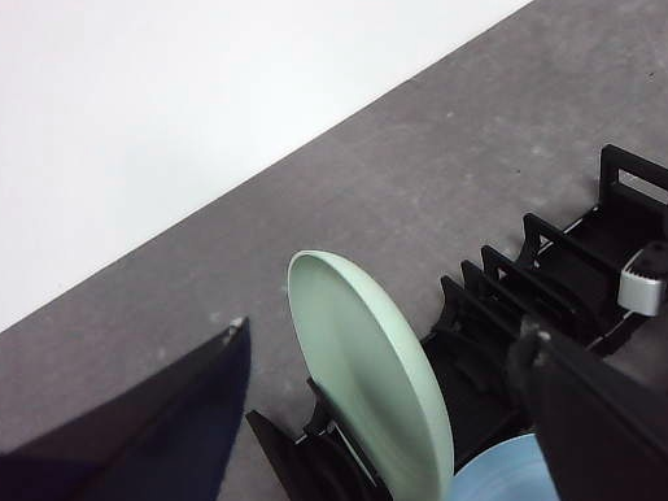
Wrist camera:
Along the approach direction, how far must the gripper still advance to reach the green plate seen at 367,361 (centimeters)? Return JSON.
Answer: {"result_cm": 26.6}
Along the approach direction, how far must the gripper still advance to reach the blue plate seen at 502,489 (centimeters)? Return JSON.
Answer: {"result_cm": 23.2}
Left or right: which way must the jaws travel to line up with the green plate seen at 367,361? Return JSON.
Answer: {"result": "left"}
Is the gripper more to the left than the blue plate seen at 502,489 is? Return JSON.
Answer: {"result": true}
